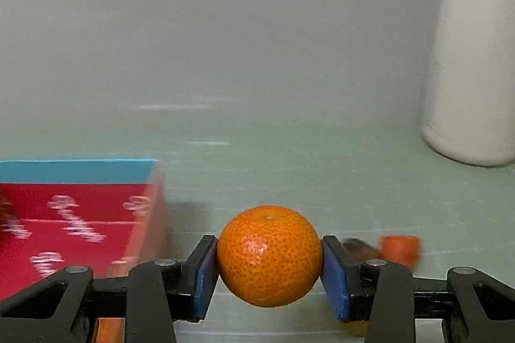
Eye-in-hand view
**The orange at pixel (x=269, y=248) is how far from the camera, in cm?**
12.1 cm

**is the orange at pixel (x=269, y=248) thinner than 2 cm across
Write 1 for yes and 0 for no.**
0

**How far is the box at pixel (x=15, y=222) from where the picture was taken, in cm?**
30.0 cm

